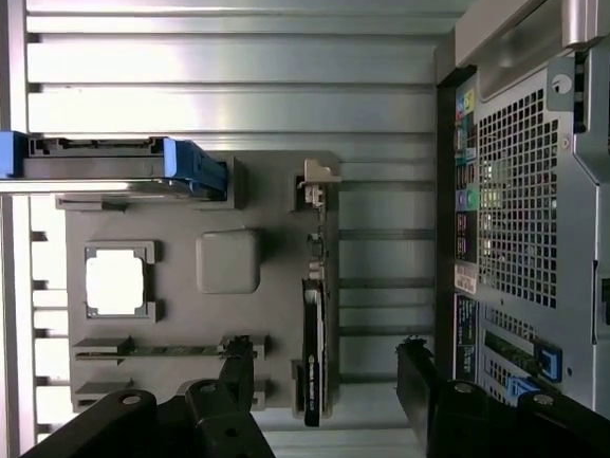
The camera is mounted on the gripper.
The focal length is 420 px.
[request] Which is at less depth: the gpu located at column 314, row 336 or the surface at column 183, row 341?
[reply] the gpu located at column 314, row 336
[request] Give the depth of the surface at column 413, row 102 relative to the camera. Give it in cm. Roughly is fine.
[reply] ~34 cm
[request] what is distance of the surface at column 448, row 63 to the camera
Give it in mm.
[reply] ~298 mm
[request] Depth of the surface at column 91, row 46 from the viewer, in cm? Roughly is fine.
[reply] ~33 cm
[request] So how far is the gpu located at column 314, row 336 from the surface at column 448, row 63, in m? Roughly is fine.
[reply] ~0.21 m
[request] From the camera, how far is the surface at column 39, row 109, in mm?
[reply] ~334 mm
